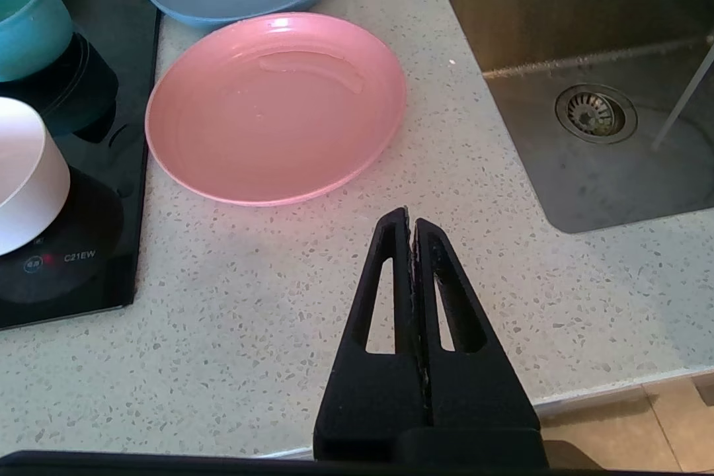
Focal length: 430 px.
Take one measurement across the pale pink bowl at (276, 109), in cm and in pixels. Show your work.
Actual size ≈ 19.8 cm
Edge pixels: (148, 142), (404, 78)
Apparent size = sqrt((404 - 148)^2 + (142 - 78)^2) = 264 px
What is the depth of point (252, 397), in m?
0.245
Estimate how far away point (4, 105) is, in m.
0.314
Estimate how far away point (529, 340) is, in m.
0.252
